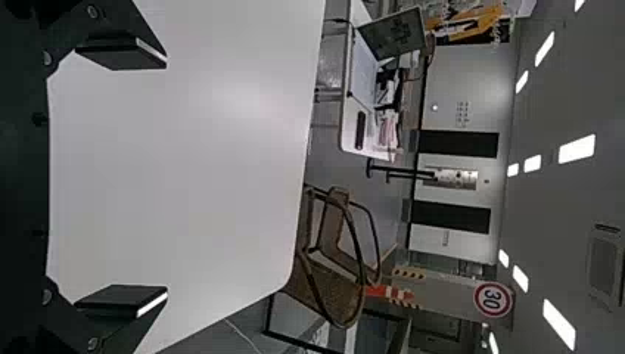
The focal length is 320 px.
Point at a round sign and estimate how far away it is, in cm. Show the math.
Position in the image: (491, 295)
Opposite edges: (489, 282), (496, 317)
Size in the image = √((496 − 489)² + (317 − 282)²) = 36 px
True size ≈ 45.3 cm
Depth = focal length × true size ÷ size in the image = 320 × 45.3 ÷ 36 = 402.7 cm
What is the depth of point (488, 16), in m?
5.349
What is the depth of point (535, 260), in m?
5.544
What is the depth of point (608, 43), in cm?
386.5
